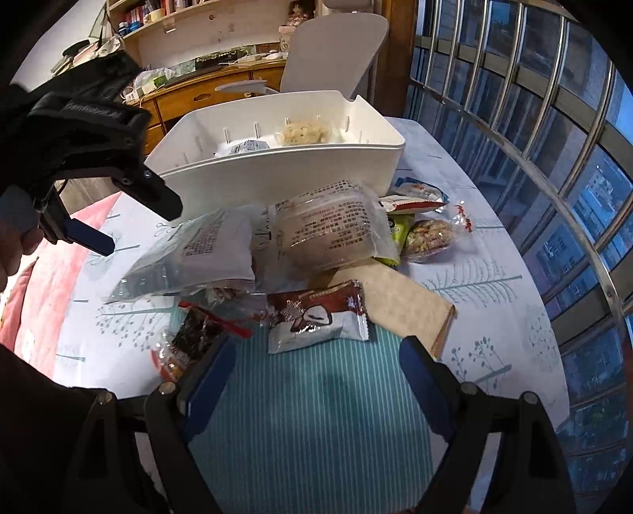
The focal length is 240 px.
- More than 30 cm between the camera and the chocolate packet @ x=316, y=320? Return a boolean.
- False
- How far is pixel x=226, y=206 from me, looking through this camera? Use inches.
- 10 in
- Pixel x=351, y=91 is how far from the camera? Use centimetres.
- 58 cm
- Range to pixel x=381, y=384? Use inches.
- 7 in
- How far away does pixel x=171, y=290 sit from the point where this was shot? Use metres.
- 0.14 m
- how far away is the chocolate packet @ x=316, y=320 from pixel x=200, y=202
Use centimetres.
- 19 cm
